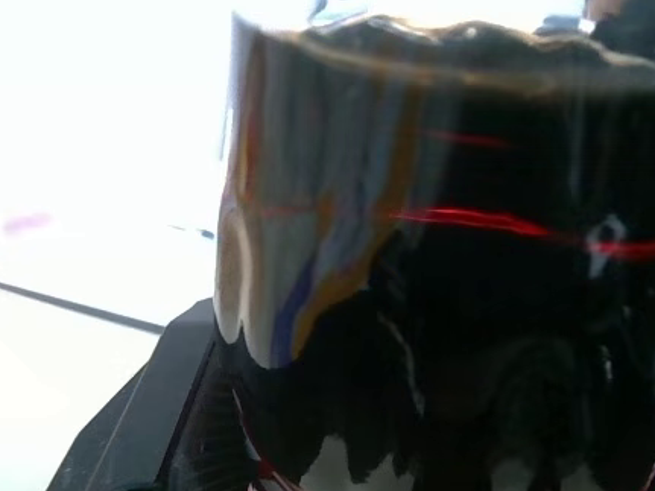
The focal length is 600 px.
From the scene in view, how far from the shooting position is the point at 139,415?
66 millimetres

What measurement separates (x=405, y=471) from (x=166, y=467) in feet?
0.077

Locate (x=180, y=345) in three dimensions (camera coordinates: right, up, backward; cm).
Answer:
(-1.8, -1.2, -7.3)

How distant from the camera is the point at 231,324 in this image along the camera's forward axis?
0.212ft

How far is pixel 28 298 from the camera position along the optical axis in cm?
42.2

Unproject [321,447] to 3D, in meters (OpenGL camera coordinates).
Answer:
(-0.001, -0.021, -0.061)

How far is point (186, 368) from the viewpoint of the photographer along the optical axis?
2.77 inches

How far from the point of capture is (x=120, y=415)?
2.59 inches

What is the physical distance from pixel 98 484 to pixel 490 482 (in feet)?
0.126

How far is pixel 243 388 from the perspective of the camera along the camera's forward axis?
2.61 inches

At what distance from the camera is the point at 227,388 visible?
7.0 centimetres

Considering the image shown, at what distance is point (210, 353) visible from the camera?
2.85 inches

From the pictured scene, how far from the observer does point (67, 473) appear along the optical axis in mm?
62

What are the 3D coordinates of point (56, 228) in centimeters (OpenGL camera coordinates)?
(-20.4, 1.2, -46.9)
